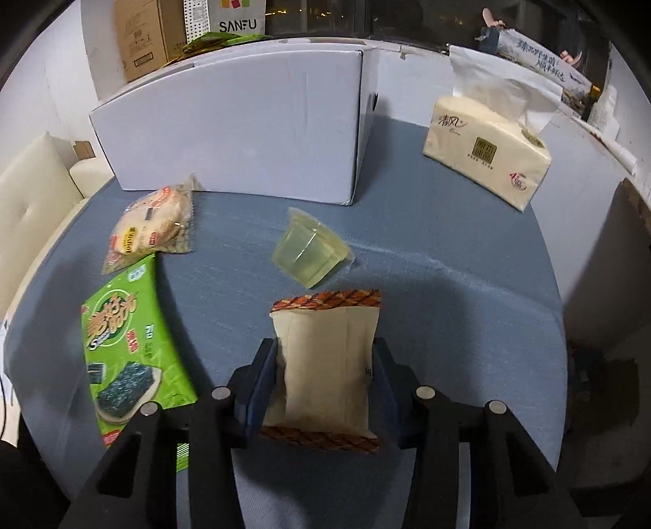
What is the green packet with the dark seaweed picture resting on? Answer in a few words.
the blue-grey table
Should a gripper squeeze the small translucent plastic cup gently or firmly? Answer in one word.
Gently
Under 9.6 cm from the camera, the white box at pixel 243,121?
No
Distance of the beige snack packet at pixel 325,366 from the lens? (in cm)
Maybe 10.8 cm.
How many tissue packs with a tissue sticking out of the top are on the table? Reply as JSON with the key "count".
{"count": 1}
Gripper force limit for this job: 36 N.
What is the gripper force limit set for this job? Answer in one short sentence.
The gripper force limit is 36 N.
